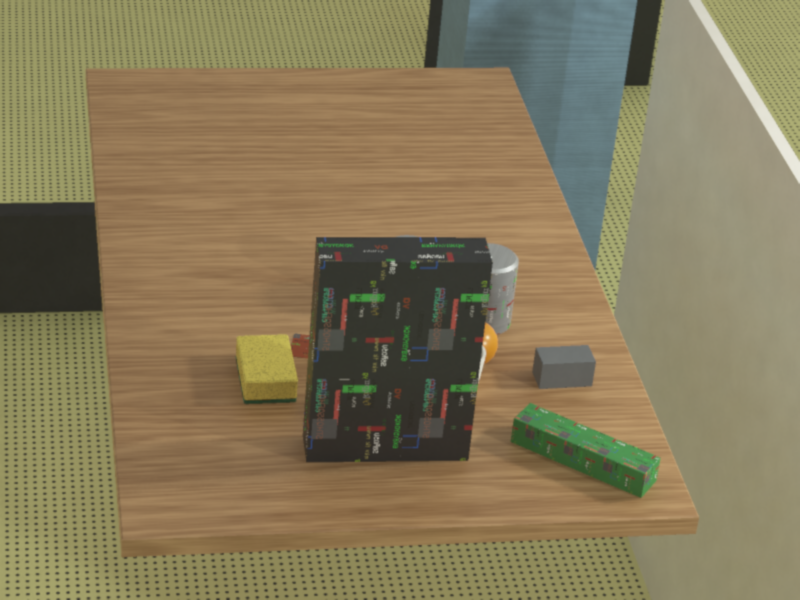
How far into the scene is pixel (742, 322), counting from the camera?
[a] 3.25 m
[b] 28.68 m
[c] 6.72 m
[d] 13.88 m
a
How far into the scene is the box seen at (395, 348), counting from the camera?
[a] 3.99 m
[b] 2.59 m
b
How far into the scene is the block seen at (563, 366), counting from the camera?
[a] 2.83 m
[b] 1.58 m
a
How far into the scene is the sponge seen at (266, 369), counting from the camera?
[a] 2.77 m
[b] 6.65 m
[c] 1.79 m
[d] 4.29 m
a
